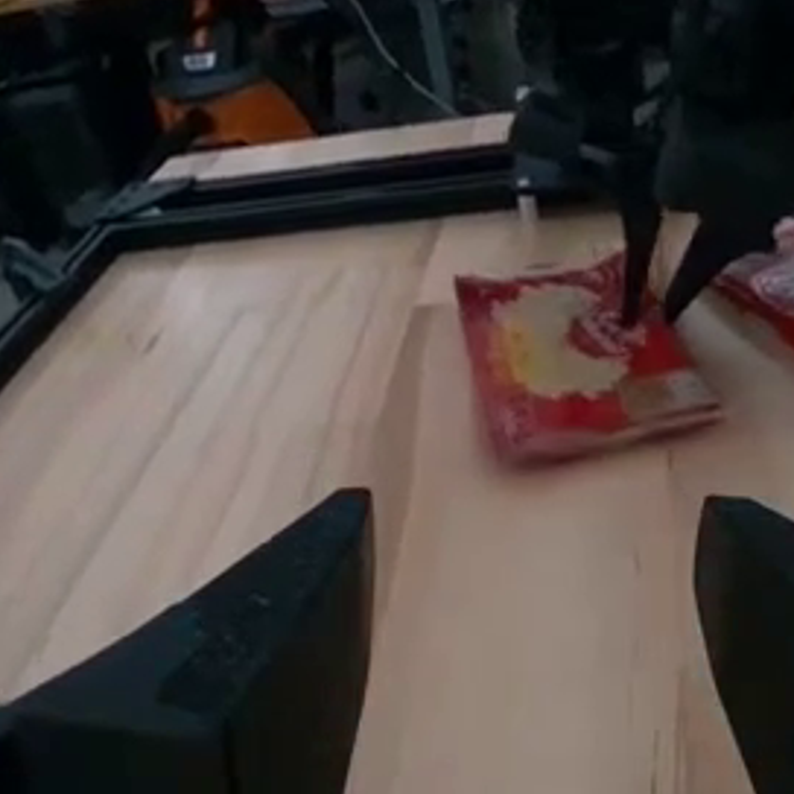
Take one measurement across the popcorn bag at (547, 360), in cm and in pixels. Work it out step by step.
Real span ≈ 9.9 cm
Edges: (475, 375), (675, 335)
Span in pixels = √((675 − 475)² + (375 − 335)²) = 204 px
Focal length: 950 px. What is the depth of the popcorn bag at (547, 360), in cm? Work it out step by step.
Distance = focal length × real span / span in pixels = 950 × 9.9 / 204 = 46.1 cm
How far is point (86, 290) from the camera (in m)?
0.65
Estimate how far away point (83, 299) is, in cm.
64.6
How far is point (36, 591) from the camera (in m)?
0.41
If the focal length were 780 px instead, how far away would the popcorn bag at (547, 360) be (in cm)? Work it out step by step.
Distance = focal length × real span / span in pixels = 780 × 9.9 / 204 = 37.9 cm
